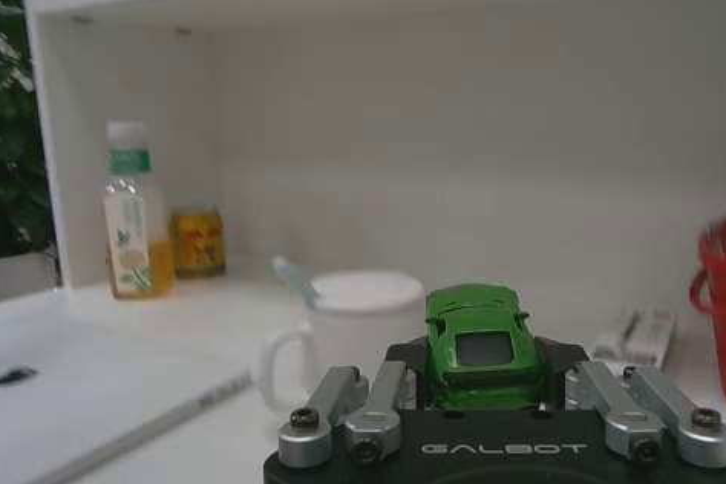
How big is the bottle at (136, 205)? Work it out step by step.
Real span ≈ 20.4 cm
Opposite edges: (131, 121), (142, 297)
Span in pixels = √((142 - 131)² + (297 - 121)²) = 176 px
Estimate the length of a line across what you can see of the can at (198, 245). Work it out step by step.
Real span ≈ 8.9 cm
Opposite edges: (196, 207), (200, 276)
Span in pixels = √((200 - 196)² + (276 - 207)²) = 69 px
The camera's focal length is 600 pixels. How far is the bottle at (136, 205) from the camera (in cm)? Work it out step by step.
Depth = focal length × real span / span in pixels = 600 × 20.4 / 176 = 69.5 cm
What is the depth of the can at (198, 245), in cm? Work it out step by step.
Depth = focal length × real span / span in pixels = 600 × 8.9 / 69 = 77.4 cm
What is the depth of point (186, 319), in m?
0.644
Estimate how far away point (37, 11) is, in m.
0.678
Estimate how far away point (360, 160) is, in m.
0.784
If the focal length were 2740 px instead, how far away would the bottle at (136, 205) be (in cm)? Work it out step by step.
Depth = focal length × real span / span in pixels = 2740 × 20.4 / 176 = 317.6 cm
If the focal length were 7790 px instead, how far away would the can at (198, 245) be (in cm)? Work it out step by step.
Depth = focal length × real span / span in pixels = 7790 × 8.9 / 69 = 1004.8 cm
